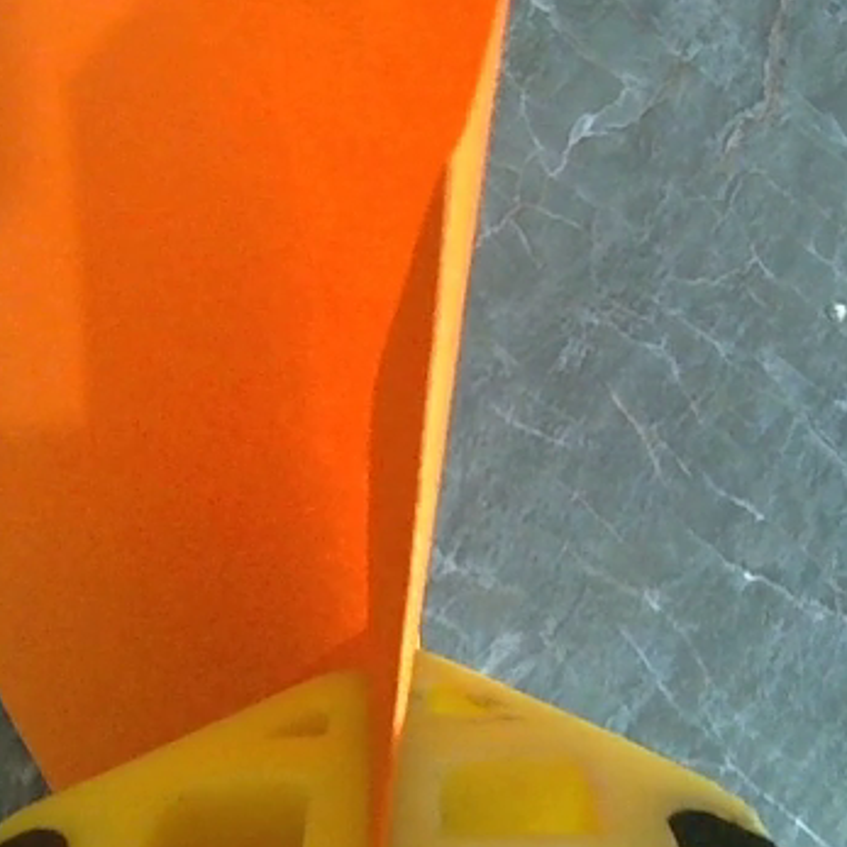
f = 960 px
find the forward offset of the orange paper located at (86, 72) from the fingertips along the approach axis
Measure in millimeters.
44
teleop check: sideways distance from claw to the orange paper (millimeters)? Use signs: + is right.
-36
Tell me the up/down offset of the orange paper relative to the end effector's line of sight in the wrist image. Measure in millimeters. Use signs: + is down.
-53
